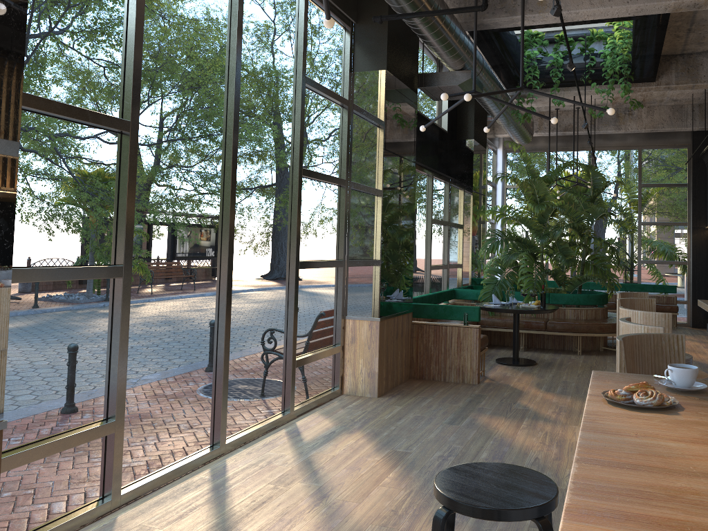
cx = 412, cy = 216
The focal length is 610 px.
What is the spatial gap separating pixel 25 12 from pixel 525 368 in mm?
6670

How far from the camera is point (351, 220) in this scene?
6.24m

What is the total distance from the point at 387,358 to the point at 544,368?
2.45 m

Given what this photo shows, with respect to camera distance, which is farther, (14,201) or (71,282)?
(71,282)

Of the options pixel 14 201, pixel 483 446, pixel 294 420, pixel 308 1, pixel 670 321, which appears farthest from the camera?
pixel 308 1

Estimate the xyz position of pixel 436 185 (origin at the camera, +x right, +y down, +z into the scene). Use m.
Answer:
(0.37, -0.48, 9.53)

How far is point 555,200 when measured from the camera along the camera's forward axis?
44.9 feet

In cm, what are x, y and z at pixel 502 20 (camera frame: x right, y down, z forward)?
(97, -213, 667)

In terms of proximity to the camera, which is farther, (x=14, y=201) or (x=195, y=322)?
(x=195, y=322)

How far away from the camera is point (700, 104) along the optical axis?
12064 millimetres

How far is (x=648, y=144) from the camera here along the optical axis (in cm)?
1305

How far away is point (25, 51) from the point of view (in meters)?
2.91

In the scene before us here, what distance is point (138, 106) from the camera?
11.5 feet

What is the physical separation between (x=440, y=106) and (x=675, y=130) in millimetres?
5641

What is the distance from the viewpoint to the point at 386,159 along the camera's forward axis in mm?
6217

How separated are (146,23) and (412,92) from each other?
3.70 meters

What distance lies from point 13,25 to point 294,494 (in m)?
2.83

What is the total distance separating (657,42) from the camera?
745 cm

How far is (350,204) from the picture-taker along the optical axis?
6.25 meters

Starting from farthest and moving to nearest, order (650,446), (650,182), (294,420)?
(650,182) → (294,420) → (650,446)

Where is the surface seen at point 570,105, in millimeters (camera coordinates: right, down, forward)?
(3202, -2248, 12438)

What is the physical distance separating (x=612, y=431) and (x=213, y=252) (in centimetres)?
338

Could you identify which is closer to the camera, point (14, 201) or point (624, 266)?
point (14, 201)
